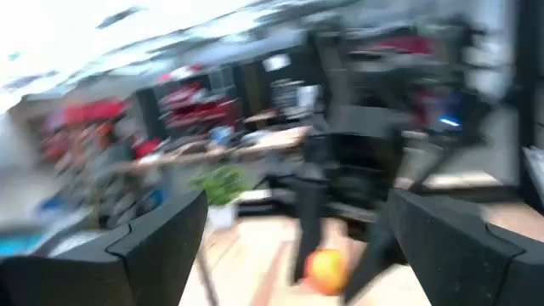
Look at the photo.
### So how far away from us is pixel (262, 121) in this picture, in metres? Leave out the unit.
4.598

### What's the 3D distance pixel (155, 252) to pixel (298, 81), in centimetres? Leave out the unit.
464.1

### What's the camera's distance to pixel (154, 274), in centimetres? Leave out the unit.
6.9

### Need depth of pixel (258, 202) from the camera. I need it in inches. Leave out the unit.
30.7

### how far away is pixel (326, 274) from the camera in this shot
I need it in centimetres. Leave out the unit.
18.0

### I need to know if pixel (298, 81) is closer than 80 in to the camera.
No.

